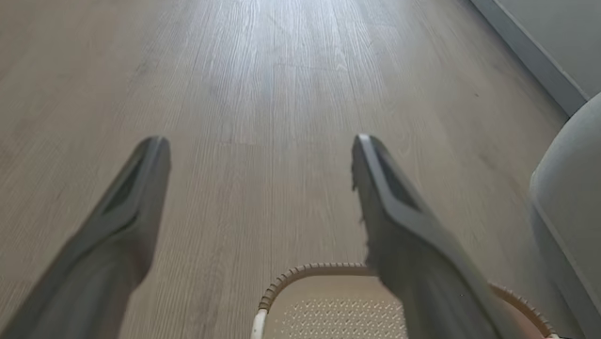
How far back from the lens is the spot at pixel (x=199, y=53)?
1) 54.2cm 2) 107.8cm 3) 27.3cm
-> 2
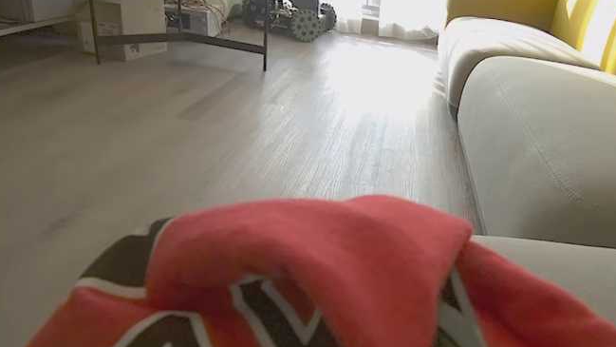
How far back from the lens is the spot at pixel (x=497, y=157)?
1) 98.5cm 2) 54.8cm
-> 1
